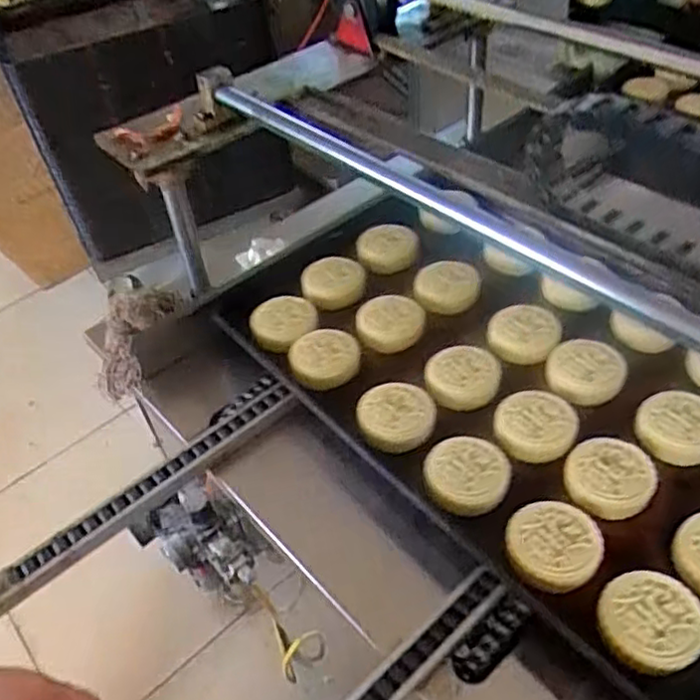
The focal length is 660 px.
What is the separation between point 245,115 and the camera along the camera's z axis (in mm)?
685

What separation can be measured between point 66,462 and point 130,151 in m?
0.978

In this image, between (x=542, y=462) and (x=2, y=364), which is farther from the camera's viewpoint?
(x=2, y=364)

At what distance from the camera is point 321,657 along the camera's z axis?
43.67 inches

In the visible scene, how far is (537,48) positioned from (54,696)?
1283 millimetres

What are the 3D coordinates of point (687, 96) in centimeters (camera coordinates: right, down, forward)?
(53.7, -40.2, 104.8)

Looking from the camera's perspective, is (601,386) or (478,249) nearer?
(601,386)

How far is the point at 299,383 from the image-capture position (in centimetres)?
68.3

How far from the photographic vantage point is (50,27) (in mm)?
1557

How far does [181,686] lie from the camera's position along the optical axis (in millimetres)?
1152

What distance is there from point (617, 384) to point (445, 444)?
188 mm

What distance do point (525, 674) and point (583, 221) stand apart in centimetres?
35.7

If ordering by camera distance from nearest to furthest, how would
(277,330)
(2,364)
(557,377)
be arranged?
(557,377)
(277,330)
(2,364)

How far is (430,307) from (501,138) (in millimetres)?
401

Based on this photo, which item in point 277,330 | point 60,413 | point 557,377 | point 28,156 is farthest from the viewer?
point 28,156

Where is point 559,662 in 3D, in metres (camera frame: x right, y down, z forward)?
(0.164, 0.245, 0.517)

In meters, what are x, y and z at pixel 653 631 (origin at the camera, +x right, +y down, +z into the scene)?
(0.221, 0.205, 0.478)

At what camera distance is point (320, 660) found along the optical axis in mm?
1109

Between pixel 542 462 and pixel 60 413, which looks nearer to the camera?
pixel 542 462

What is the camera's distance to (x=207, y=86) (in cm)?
69.6

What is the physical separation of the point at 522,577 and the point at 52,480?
1.200 meters

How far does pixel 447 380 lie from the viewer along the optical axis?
0.665 m

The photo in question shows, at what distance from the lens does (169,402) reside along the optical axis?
0.837 m
